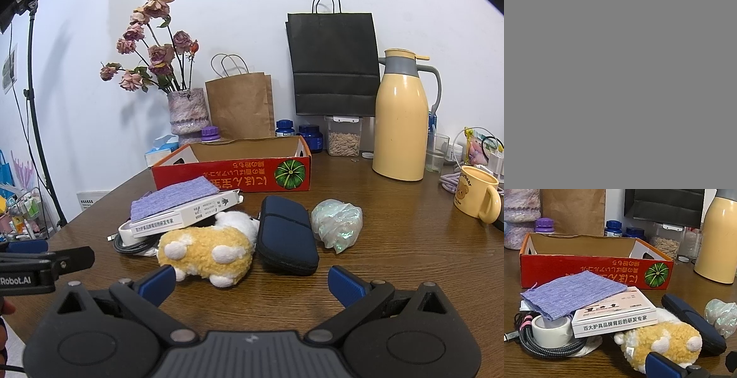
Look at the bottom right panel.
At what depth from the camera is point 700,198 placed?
720mm

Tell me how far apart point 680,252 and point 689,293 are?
402mm

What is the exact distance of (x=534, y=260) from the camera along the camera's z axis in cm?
40.2

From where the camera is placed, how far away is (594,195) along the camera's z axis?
697mm

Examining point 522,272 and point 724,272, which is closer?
point 522,272

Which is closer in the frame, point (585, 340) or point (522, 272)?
point (585, 340)

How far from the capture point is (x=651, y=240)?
2.594 feet

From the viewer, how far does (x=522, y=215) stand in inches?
24.27

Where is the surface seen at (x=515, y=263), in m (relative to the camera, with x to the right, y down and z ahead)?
(-0.273, -0.058, 0.555)

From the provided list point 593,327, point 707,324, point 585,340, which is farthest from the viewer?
point 707,324

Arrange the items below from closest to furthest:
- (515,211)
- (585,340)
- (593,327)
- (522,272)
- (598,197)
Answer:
(593,327), (585,340), (522,272), (515,211), (598,197)

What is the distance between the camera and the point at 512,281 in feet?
1.462

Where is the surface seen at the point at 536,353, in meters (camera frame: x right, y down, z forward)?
(-0.095, 0.082, 0.242)

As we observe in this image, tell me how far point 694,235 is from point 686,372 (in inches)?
33.46

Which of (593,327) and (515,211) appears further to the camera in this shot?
(515,211)

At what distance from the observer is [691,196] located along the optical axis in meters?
0.714

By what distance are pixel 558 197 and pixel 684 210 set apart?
1.376ft

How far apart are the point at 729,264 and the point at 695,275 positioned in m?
0.117

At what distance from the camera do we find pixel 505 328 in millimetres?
295

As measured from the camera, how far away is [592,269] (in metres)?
0.447

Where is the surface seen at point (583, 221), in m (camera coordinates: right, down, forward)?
(-0.115, -0.202, 0.708)

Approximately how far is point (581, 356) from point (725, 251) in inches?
21.05

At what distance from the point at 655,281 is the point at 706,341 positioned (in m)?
0.238
